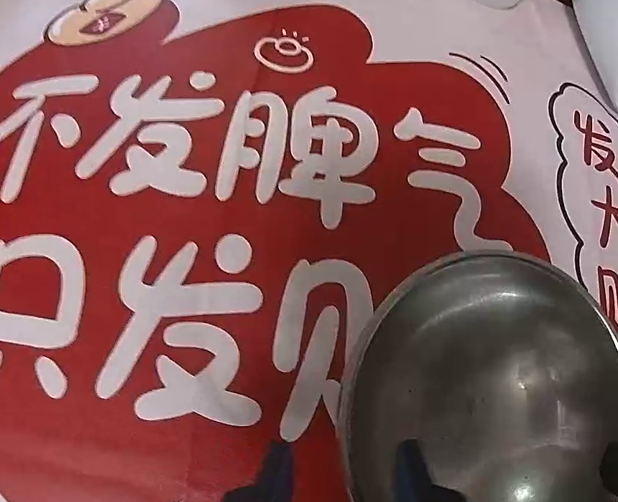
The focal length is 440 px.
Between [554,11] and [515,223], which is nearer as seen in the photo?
[515,223]

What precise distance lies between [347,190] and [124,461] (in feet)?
0.490

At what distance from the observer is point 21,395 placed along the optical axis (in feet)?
0.483

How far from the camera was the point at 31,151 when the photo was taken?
0.626ft

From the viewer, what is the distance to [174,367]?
161 mm

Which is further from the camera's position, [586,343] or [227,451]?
[227,451]

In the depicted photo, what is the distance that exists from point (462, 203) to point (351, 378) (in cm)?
12.8

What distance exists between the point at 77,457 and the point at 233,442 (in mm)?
65

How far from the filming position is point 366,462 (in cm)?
10.7

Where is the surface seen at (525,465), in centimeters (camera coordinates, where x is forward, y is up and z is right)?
(12.0, -6.9, 7.2)

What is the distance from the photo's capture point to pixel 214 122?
0.207m

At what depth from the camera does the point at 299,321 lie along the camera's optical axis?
0.174 m

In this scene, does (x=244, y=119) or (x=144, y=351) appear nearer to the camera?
(x=144, y=351)

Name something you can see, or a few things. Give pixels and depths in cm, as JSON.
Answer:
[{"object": "tablecloth", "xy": [168, 488], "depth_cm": 14.3}, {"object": "steel bowl", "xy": [491, 402], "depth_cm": 12.8}]

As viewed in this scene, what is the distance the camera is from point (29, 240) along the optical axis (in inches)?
6.80

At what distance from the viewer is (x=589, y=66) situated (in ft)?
0.938

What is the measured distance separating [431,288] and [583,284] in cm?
13.3

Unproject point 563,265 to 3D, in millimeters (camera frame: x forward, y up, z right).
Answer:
(204, -2, 132)
